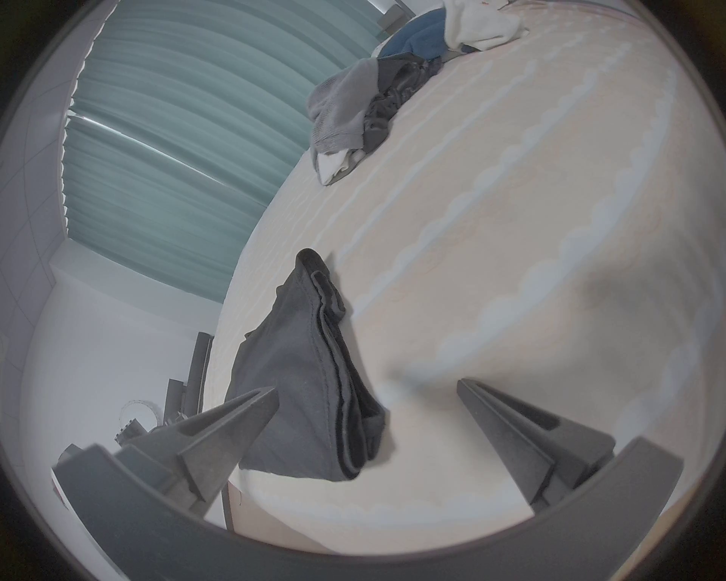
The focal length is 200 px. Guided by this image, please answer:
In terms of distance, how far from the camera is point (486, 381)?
0.08 m

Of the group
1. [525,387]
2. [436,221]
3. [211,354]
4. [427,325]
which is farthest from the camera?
[211,354]

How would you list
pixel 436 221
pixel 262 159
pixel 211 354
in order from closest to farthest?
1. pixel 436 221
2. pixel 211 354
3. pixel 262 159

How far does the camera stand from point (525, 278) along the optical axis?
8.0 cm

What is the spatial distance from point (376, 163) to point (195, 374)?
8.628 feet

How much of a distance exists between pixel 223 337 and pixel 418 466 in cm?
86.1

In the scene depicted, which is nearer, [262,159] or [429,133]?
[429,133]

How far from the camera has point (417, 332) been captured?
0.12 m

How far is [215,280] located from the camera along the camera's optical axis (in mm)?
2025

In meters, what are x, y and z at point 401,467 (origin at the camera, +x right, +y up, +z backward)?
(0.022, -0.101, -0.088)

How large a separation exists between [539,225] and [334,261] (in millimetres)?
190

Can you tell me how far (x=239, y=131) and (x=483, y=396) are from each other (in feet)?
5.79

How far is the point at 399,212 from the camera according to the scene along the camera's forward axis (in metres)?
0.17

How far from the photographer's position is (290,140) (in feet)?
3.81

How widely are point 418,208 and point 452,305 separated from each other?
3.53 inches

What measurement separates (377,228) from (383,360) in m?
0.12

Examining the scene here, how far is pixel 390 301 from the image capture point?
14.1cm

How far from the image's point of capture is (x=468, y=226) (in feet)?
0.37

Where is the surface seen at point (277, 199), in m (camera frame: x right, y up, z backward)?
(-0.457, 0.491, -0.952)

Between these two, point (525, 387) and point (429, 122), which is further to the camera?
point (429, 122)

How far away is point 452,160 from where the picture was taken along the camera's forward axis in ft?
0.46

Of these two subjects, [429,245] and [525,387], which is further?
[429,245]

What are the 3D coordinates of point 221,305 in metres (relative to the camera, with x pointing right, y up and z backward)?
(-1.923, -0.200, -2.330)
